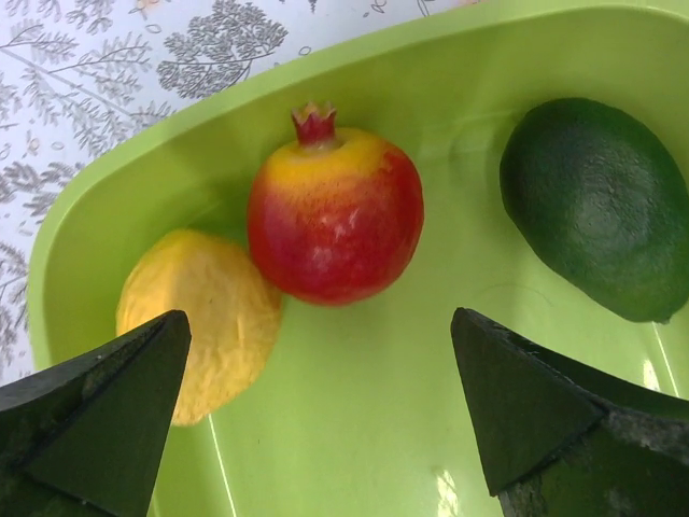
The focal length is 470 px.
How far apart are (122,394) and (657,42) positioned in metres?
0.181

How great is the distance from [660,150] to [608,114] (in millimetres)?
21

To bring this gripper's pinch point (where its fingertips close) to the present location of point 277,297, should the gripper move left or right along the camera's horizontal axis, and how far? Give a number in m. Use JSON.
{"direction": "left", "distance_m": 0.022}

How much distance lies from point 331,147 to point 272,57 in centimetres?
10.2

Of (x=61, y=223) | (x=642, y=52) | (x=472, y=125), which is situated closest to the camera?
(x=642, y=52)

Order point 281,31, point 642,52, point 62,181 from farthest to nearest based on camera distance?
point 62,181 > point 281,31 > point 642,52

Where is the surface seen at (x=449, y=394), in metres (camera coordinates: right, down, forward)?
(0.051, 0.066, 0.228)

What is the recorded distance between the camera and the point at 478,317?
0.133m

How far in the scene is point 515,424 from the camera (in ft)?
0.340

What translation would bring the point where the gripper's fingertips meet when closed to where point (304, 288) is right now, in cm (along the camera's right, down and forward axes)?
(-0.8, -0.9, 3.1)

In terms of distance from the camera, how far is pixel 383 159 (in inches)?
6.82

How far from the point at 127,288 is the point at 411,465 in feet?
0.523

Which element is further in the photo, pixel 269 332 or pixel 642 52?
pixel 269 332

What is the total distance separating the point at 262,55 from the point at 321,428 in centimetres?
19.8

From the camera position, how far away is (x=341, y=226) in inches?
6.53

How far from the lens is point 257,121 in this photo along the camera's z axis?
0.584 feet

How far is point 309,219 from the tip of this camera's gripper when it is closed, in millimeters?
39

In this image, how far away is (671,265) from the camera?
6.83 inches

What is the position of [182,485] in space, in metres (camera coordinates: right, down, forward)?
(-0.081, 0.114, 0.227)

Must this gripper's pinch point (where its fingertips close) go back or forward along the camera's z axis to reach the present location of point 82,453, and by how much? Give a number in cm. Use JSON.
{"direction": "back", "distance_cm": 6.6}

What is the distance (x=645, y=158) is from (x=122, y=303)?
20.6 cm

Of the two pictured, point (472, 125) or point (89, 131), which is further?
point (89, 131)

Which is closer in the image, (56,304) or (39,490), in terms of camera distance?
(39,490)

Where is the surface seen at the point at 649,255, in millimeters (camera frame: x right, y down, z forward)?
(109, -1, 171)

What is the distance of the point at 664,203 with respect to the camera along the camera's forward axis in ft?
0.545

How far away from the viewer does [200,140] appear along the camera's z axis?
0.579 ft

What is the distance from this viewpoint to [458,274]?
0.743 ft
